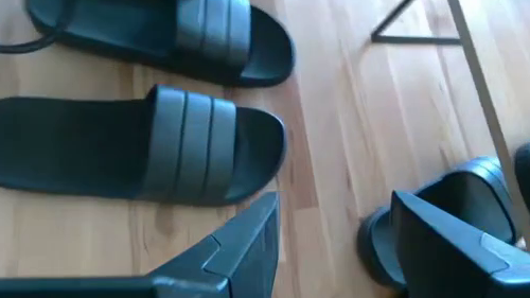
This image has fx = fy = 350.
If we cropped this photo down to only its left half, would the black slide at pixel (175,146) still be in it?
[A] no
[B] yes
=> B
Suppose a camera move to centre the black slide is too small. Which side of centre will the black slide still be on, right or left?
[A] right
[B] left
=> B
